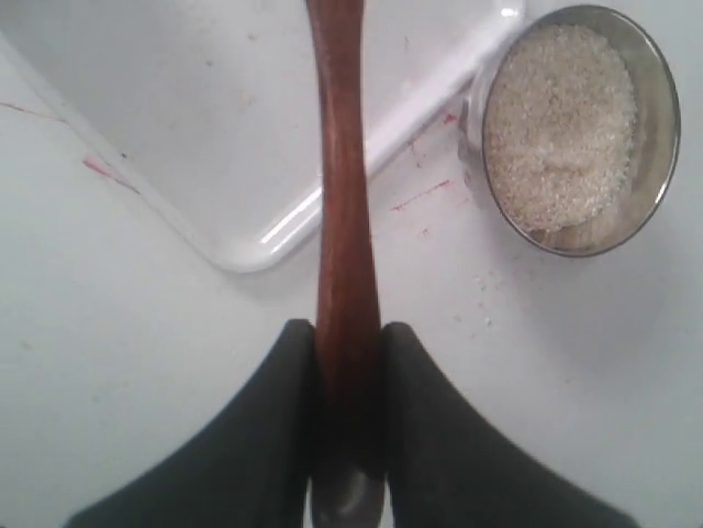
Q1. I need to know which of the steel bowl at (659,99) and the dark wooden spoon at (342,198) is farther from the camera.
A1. steel bowl

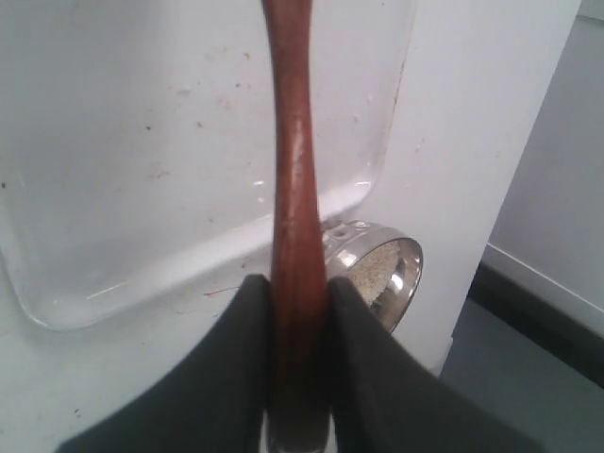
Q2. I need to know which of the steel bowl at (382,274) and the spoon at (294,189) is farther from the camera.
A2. steel bowl

